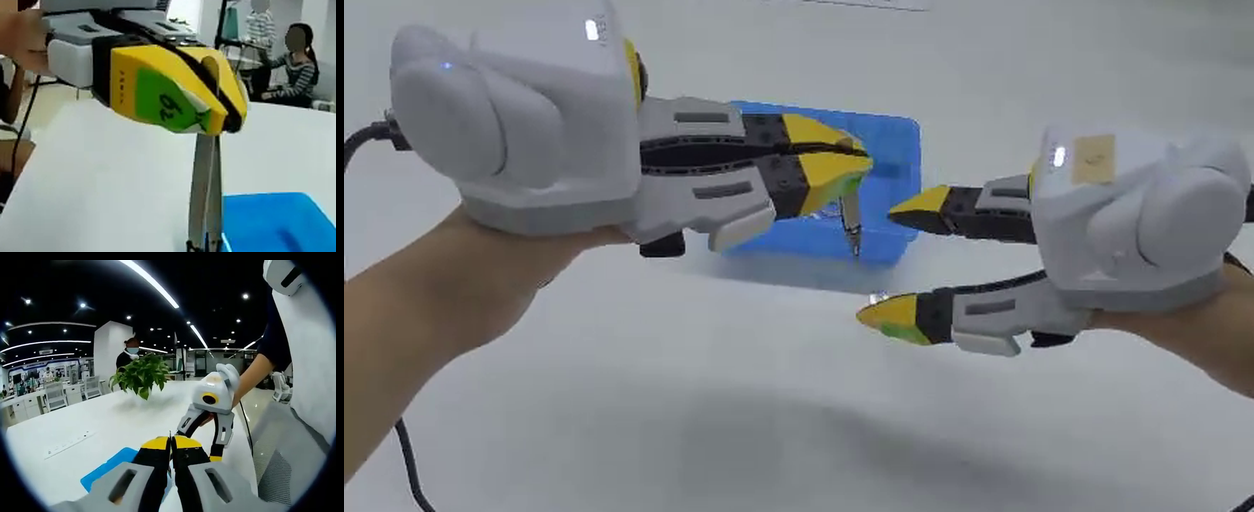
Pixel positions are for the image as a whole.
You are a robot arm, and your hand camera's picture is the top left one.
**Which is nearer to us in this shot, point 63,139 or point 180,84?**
point 180,84

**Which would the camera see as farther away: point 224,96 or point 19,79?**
point 19,79

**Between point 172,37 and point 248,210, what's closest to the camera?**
point 172,37

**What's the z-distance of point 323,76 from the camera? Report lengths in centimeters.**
207.8

